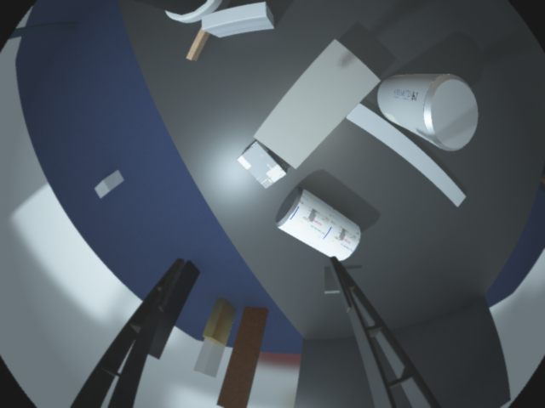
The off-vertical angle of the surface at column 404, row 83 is 0°.
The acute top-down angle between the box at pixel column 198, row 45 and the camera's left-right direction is 59°.
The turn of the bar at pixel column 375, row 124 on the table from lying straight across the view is 23°.
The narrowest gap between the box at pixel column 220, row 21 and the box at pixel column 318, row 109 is 7.0 cm.
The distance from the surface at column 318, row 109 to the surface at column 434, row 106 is 11.4 cm.
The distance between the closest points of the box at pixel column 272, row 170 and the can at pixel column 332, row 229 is 2.6 cm.
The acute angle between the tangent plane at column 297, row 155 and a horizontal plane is 0°.
